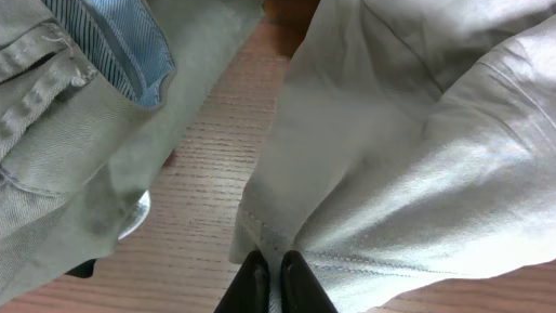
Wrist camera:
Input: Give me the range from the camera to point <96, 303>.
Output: 0.253 m.
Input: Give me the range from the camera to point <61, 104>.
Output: 0.087 m.
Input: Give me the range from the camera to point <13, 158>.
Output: 0.086 m.
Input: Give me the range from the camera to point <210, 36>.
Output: 0.160 m.
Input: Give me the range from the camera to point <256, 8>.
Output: 0.170 m.
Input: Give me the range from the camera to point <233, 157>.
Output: 0.217 m.
